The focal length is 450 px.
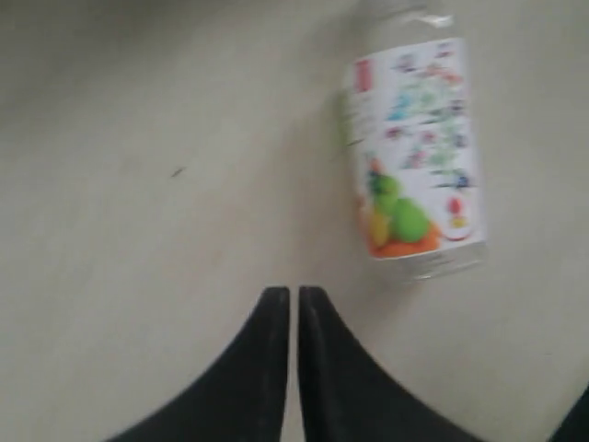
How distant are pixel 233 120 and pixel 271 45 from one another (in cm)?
5.5

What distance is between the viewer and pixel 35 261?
0.948 ft

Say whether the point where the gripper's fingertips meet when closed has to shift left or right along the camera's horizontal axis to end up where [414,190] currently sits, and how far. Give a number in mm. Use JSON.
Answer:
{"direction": "right", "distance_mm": 61}

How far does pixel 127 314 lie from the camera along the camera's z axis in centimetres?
29.2

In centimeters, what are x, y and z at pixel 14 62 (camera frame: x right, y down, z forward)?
(-17.6, -8.8, 29.0)

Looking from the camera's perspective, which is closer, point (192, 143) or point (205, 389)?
point (205, 389)

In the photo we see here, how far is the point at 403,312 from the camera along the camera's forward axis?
0.997ft

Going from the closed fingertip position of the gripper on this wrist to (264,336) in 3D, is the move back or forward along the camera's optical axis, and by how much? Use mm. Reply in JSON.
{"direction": "back", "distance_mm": 30}

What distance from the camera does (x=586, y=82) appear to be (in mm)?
310

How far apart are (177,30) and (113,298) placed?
0.581ft

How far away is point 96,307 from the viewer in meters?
0.291

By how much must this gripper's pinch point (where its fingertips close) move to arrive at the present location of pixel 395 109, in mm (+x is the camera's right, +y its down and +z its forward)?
(51, -79, 116)

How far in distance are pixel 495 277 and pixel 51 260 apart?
0.290m

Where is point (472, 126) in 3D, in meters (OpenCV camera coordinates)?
(0.120, -0.049, 0.305)

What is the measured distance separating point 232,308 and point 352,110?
5.78 inches

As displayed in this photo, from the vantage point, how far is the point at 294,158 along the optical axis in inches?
11.78

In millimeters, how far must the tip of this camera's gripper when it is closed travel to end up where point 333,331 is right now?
29

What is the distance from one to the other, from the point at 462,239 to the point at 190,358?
0.184 m

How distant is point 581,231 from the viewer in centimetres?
31.1

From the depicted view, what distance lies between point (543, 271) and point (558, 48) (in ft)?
0.494

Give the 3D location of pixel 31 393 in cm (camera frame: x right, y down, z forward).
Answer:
(-16.4, 12.1, 28.8)

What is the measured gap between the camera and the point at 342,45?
0.988ft

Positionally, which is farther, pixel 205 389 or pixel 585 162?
pixel 585 162

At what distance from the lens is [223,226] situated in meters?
0.296
